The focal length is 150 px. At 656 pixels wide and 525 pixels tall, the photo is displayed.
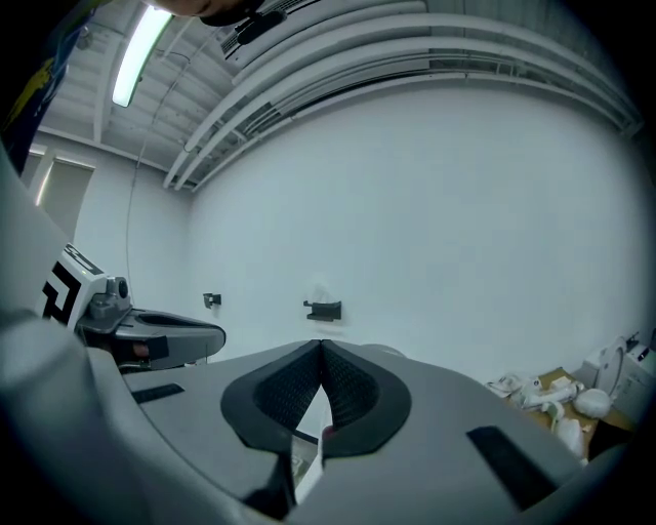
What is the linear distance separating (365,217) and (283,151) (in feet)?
2.87

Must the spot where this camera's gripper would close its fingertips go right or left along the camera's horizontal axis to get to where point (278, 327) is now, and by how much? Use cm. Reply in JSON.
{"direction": "left", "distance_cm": 28.7}

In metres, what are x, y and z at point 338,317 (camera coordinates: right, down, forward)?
(0.060, 0.263, 0.737)

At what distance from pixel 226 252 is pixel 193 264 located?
799 millimetres

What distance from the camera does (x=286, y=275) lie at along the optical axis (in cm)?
88.9

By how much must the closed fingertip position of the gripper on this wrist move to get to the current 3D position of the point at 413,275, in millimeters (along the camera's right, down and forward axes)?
(380, -4, 506)

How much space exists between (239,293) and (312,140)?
4.008ft

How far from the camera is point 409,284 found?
618 millimetres

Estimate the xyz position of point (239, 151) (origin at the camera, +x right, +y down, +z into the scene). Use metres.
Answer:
(-0.837, -1.083, 1.182)

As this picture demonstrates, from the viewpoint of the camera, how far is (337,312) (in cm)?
73.5

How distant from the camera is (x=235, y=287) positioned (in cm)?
109.3

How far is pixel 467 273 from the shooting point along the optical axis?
513mm

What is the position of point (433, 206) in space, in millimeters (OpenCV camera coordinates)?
(477, -256, 591)

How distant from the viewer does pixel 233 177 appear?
4.214 ft

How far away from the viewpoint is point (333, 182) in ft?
2.66

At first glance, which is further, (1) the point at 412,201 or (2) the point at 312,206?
(2) the point at 312,206

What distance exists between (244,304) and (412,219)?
1.17m

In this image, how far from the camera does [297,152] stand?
951 mm

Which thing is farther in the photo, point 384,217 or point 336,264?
point 336,264

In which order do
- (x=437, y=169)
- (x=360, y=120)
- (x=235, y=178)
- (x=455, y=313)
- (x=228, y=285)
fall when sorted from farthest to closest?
(x=235, y=178) > (x=228, y=285) > (x=360, y=120) > (x=437, y=169) > (x=455, y=313)

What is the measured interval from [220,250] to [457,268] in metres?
1.65

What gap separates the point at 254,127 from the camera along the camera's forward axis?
1.04 meters

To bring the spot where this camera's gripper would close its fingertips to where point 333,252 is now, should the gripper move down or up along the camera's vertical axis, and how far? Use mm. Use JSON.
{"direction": "up", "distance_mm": 109}

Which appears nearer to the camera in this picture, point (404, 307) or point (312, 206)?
point (404, 307)

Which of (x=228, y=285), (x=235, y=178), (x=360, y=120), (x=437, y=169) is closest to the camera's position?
(x=437, y=169)

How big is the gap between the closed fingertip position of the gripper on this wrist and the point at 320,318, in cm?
64.9

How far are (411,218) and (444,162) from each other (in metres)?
0.36
